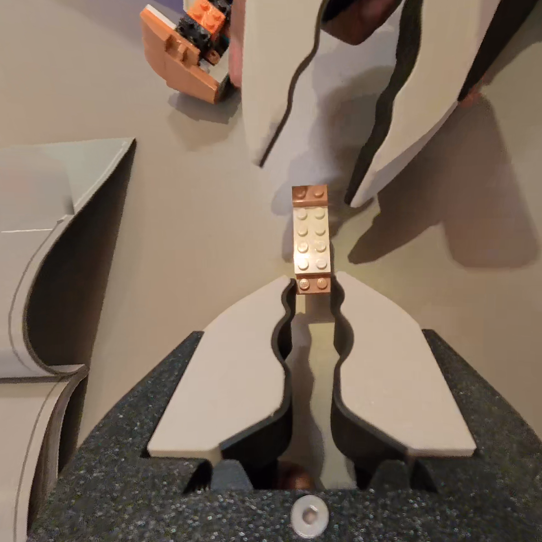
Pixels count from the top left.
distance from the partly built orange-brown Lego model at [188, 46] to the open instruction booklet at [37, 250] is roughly 13.9 cm
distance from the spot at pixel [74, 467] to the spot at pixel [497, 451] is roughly 8.2 cm
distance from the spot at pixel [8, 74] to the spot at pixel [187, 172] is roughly 18.8 cm
